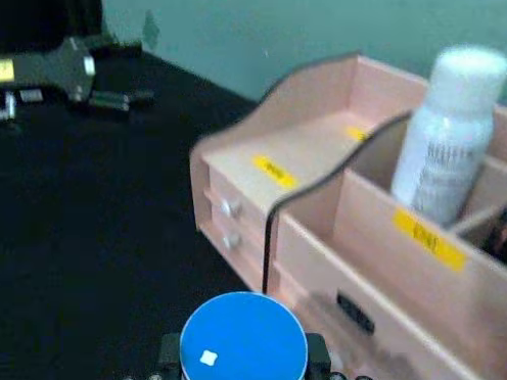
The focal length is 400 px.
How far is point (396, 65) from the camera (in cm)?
43.3
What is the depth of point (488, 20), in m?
0.348
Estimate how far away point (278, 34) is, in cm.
54.7
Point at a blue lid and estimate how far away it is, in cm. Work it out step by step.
Pixel: (243, 333)
Edge pixels: (181, 350), (307, 350)
Size in pixels = 307 - 181 = 126 px
Actual size ~ 4.5 cm
Distance = focal length * actual size / size in pixels = 400 * 4.5 / 126 = 14.3 cm
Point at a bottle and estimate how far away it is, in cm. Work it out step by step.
Pixel: (450, 129)
Edge pixels: (418, 211), (483, 48)
Size in pixels = sqrt((483 - 418)**2 + (211 - 48)**2) = 175 px
Actual size ~ 9.6 cm
Distance = focal length * actual size / size in pixels = 400 * 9.6 / 175 = 21.9 cm
